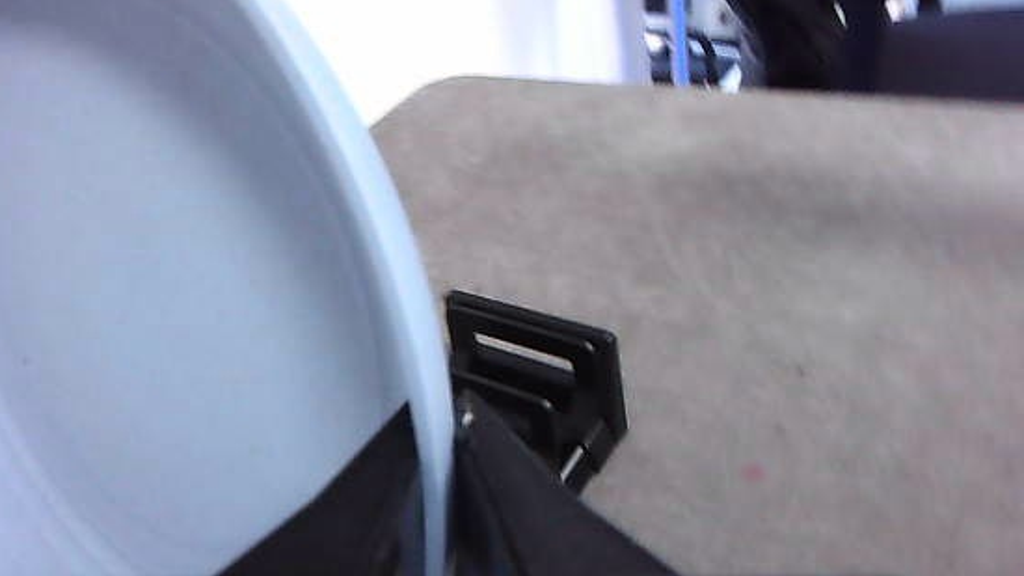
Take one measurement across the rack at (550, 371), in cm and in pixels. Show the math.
Real size ≈ 13.9 cm
Edge pixels: (451, 293), (622, 436)
Size in pixels = √((622 - 451)² + (436 - 293)²) = 223 px
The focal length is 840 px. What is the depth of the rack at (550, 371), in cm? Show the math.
Distance from the camera = focal length · real size / size in pixels = 840 · 13.9 / 223 = 52.4 cm
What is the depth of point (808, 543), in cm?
44.0
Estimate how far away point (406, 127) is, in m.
0.963
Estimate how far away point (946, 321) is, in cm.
54.7
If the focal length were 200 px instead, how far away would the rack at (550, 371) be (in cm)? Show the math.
Distance from the camera = focal length · real size / size in pixels = 200 · 13.9 / 223 = 12.5 cm
